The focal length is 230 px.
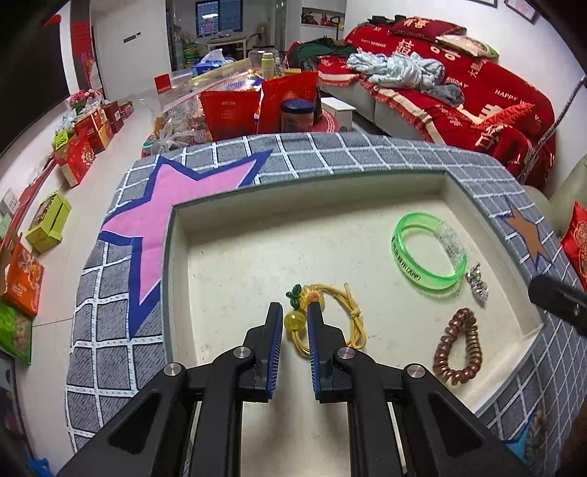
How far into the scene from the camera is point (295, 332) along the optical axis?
13.2 centimetres

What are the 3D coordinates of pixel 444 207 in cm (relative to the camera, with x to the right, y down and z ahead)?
(17.5, -5.2, 22.4)

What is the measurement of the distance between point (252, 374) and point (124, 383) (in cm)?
12.2

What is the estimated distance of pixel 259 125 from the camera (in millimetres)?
510

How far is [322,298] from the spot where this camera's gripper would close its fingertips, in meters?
0.03

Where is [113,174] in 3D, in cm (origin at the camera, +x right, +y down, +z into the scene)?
(-133.3, -56.4, 118.2)

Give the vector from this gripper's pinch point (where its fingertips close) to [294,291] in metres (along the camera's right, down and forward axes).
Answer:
(-0.001, -0.010, 0.009)

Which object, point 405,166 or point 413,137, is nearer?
point 405,166

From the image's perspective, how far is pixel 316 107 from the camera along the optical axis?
71.3 cm

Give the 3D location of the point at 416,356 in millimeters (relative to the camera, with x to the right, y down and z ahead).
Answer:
(83, 73, 128)

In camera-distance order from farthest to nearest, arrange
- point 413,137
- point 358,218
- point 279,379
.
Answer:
point 413,137, point 358,218, point 279,379

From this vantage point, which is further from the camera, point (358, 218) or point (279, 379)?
point (358, 218)

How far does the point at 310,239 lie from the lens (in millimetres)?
183

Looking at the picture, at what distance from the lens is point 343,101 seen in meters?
1.52

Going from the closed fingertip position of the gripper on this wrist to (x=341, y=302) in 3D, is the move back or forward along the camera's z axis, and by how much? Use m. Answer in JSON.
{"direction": "forward", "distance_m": 0.021}

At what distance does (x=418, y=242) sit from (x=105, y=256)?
11.86 inches

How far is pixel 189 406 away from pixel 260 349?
0.04 meters

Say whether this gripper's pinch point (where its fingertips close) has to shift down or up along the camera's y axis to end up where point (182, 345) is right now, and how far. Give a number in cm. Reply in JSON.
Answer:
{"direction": "down", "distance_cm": 2.1}

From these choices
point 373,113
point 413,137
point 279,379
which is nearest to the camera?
point 279,379

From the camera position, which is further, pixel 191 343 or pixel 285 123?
pixel 285 123

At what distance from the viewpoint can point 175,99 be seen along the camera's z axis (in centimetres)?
51.7

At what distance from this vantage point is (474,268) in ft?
0.54

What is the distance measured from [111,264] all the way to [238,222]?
0.13 metres

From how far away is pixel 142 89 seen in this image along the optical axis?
43.4 cm

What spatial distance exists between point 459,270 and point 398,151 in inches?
8.43

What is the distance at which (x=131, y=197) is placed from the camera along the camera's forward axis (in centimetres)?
20.9

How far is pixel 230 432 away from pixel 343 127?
1.74 meters
